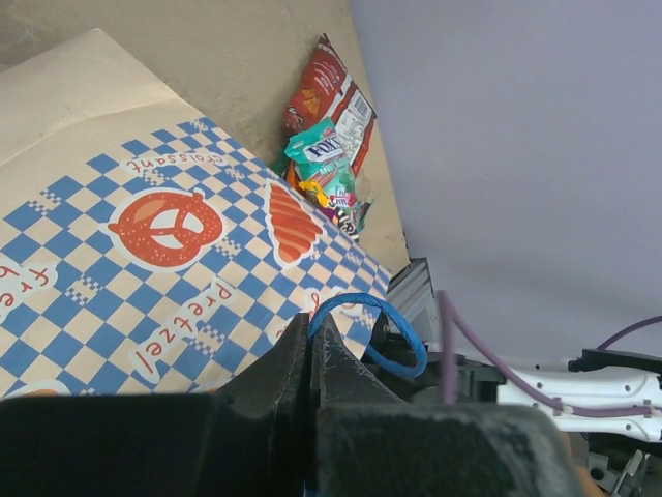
the spot at pixel <615, 310> camera depth = 70.1cm.
the spot at pixel <567, 286> camera depth = 73.6cm.
the spot at pixel <471, 91> camera depth = 70.6cm.
